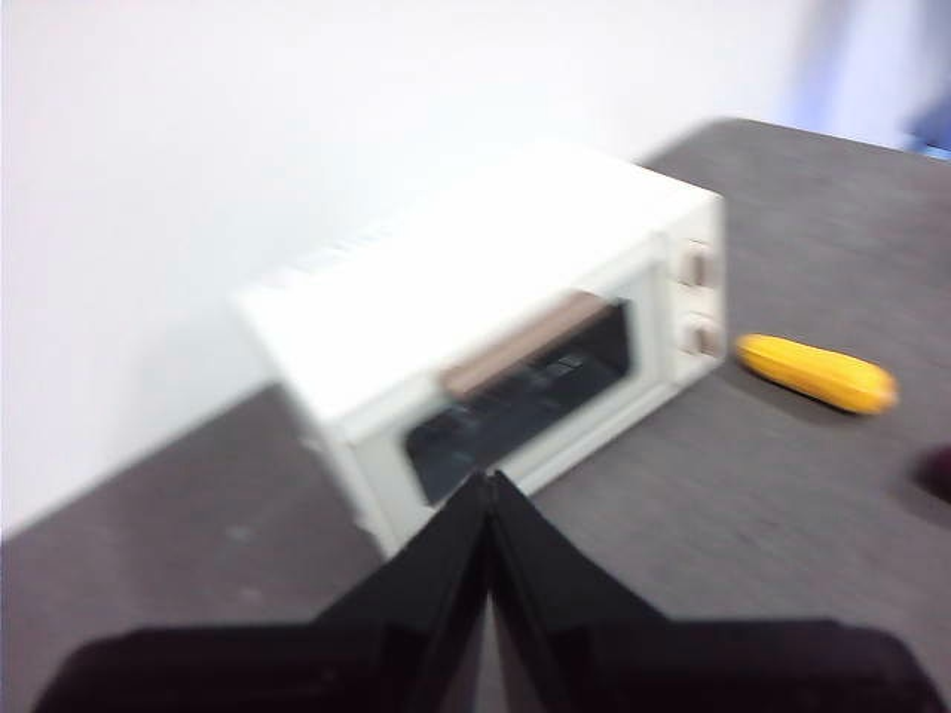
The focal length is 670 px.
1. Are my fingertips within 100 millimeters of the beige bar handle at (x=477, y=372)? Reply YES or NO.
NO.
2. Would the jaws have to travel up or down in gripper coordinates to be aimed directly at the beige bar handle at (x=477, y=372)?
Down.
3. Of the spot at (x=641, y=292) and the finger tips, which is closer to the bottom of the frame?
The finger tips.
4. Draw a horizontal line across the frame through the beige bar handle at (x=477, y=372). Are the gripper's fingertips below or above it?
Below.
